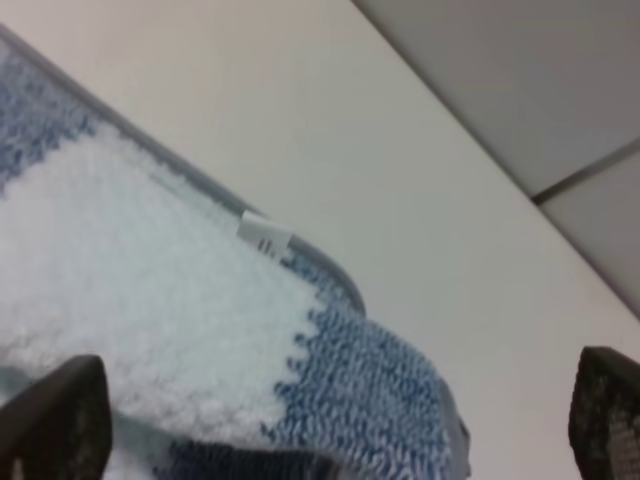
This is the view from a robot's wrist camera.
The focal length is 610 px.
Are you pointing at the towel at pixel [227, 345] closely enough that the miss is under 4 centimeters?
Yes.
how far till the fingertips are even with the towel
Approximately 3.5 centimeters.
